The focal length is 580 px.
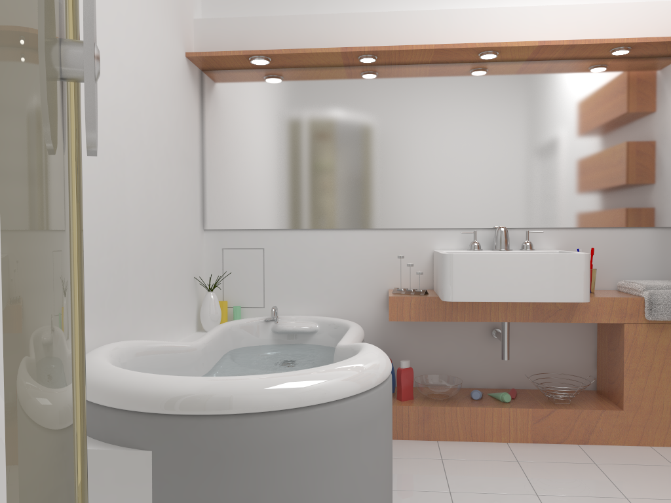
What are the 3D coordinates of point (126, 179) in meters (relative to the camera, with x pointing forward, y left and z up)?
(2.30, 0.83, 0.29)

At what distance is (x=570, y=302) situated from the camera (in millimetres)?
2765

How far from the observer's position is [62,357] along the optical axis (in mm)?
307

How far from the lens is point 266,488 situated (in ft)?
4.68

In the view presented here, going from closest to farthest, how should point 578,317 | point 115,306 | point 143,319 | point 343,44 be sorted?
point 115,306, point 143,319, point 578,317, point 343,44

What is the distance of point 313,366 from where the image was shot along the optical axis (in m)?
2.56

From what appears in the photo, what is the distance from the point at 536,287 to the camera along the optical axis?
102 inches

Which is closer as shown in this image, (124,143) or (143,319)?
(124,143)

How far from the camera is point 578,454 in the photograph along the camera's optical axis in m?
2.66

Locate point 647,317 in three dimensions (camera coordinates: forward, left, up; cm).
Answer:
(272, -146, -31)

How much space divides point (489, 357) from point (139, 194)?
1987mm

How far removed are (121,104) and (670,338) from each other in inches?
104

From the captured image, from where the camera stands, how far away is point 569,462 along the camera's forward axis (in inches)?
101

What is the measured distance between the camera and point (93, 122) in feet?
1.09

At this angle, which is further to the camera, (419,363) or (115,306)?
(419,363)

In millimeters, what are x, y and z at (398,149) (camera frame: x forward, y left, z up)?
(3158, -340, 557)

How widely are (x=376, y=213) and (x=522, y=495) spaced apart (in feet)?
5.12

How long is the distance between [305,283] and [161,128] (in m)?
1.13

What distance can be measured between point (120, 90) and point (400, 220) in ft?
5.16

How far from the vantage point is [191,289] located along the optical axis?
305 centimetres

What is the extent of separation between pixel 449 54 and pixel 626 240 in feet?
4.43

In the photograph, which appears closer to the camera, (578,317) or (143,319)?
(143,319)

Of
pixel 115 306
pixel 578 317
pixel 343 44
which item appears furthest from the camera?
pixel 343 44
